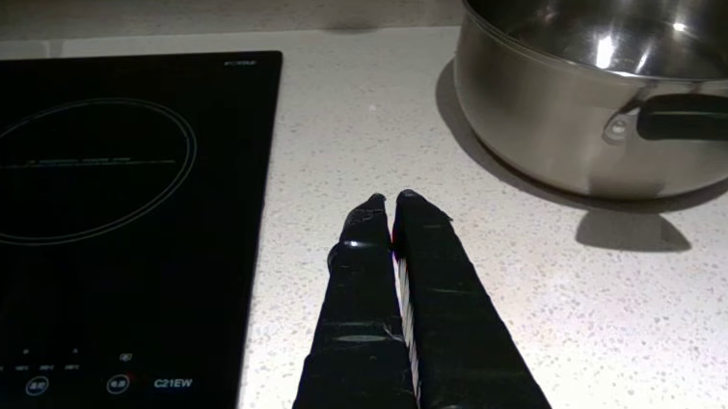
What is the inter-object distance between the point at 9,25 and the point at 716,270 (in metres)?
0.69

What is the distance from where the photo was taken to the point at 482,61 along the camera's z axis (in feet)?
1.47

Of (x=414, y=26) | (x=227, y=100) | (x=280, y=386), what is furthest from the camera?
(x=414, y=26)

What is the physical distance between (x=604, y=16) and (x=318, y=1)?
280 millimetres

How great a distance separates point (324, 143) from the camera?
518 mm

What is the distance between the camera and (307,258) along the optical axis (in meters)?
0.42

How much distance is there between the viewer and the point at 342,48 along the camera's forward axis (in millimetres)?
634

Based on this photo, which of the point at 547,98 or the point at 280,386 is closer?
the point at 280,386

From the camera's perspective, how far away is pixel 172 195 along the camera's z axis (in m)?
0.47

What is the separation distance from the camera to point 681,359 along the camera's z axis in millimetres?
357

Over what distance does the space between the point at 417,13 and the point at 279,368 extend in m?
0.44

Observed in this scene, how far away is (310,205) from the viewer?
460 millimetres

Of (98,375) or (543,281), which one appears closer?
(98,375)

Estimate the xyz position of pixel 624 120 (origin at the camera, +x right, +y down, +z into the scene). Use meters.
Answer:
(0.161, -0.051, 0.391)

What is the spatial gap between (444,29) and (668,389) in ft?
1.43

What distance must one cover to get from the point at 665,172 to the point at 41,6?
0.61 metres

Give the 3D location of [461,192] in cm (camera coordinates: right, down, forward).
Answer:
(7.3, -0.8, 46.9)

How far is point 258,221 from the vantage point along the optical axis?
1.462 feet

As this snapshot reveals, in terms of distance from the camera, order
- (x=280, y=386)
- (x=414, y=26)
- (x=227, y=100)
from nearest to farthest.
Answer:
(x=280, y=386) < (x=227, y=100) < (x=414, y=26)

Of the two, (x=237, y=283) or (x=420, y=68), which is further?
(x=420, y=68)

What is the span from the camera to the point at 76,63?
0.61 m

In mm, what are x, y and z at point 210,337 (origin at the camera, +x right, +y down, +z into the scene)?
(-92, 81, 369)

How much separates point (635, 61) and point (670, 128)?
0.24 meters
